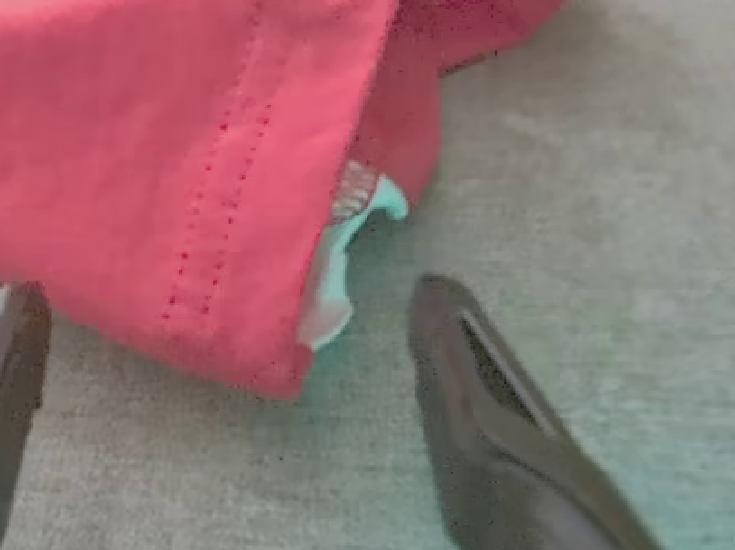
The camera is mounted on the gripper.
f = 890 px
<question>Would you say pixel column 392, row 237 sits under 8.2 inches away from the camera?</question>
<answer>yes</answer>
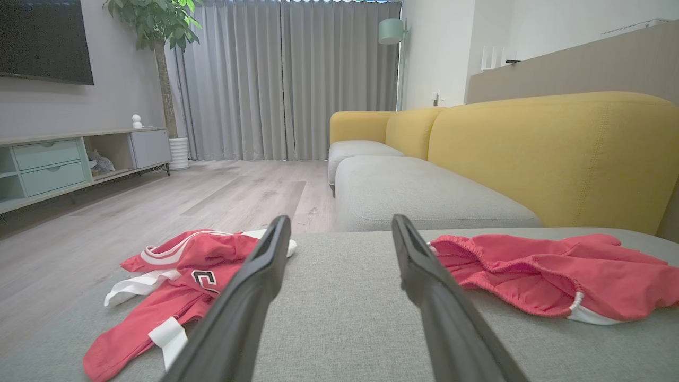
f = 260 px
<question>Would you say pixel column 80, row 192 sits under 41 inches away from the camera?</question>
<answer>no</answer>
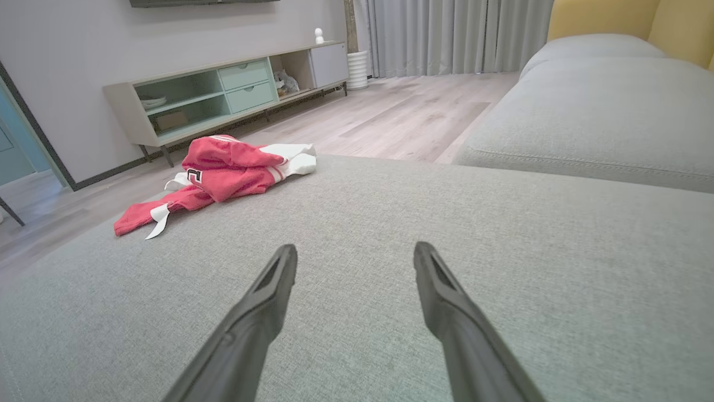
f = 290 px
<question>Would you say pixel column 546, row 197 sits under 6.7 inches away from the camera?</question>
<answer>no</answer>
